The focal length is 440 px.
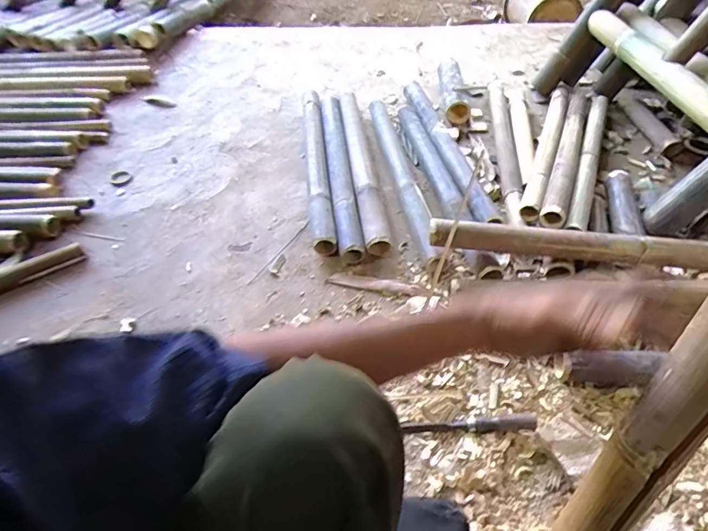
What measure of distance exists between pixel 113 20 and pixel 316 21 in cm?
89.5

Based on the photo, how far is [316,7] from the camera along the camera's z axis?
7.863 feet

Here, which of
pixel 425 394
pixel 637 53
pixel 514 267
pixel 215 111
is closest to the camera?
pixel 425 394

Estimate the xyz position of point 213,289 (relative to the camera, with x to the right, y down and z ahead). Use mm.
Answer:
(-290, 51, 945)

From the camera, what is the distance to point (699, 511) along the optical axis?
0.582 m

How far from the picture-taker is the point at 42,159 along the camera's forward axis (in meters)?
1.229

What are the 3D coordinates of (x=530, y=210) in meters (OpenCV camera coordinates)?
(0.380, -0.118, 0.903)

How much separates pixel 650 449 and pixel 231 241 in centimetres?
88.9

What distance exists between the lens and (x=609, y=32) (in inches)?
41.82

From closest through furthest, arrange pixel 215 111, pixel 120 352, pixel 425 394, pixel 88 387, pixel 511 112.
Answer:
pixel 88 387 < pixel 120 352 < pixel 425 394 < pixel 511 112 < pixel 215 111

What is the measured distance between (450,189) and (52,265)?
0.882m

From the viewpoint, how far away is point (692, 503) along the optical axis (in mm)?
591

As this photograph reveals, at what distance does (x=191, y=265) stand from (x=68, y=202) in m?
0.404

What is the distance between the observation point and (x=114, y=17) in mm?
1686

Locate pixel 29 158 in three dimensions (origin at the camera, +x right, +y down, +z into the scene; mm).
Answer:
(-842, -280, 1226)

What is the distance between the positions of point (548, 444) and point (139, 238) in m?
0.952

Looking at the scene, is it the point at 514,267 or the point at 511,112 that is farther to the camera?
the point at 511,112

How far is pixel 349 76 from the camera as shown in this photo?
59.47 inches

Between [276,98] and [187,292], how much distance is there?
725 millimetres

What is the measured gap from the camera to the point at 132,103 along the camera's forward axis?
133.5 cm

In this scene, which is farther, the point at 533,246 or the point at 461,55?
the point at 461,55

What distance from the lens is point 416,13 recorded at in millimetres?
2228

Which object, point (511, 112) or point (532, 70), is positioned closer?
point (511, 112)
